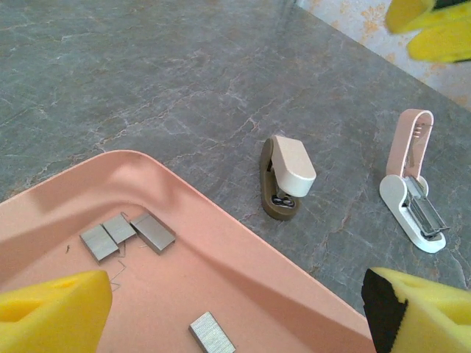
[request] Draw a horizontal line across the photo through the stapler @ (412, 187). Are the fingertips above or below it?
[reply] below
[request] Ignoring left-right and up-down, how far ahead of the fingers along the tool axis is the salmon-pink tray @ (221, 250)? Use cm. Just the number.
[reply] 5.7
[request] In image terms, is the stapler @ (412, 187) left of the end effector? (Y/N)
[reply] N
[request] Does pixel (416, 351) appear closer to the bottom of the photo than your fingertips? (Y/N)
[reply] Y
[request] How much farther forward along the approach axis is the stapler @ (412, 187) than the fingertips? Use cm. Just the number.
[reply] 14.5
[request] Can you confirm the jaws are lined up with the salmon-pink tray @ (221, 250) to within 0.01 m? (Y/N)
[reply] N
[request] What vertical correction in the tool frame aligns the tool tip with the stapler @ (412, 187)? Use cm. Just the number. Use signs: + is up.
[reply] -4.0
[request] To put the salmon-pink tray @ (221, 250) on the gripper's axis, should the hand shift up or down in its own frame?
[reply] down
